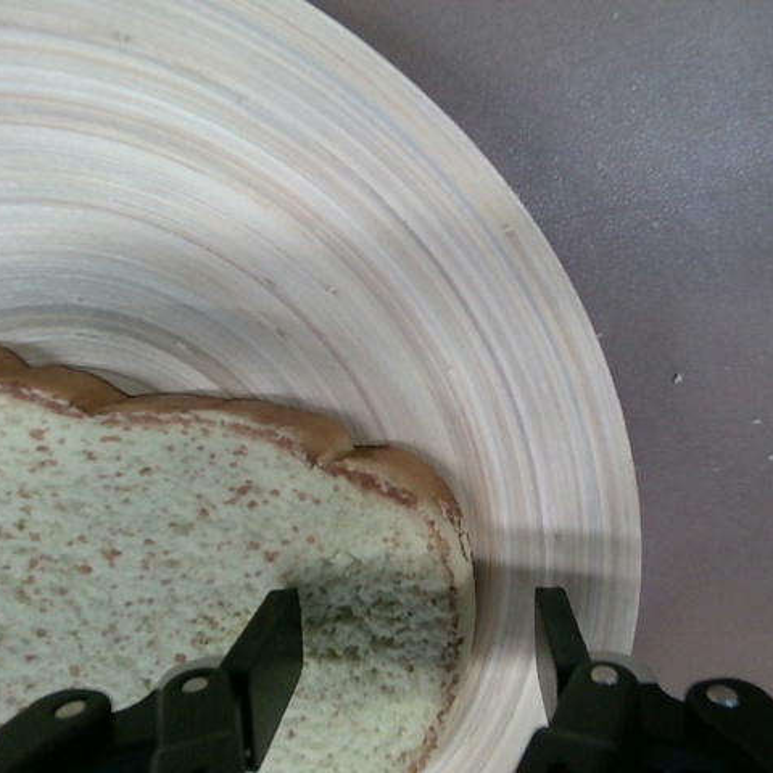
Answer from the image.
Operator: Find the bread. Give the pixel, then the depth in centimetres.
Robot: (148, 516), 15 cm
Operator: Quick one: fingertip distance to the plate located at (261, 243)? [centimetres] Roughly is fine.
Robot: 10 cm from the fingertips.
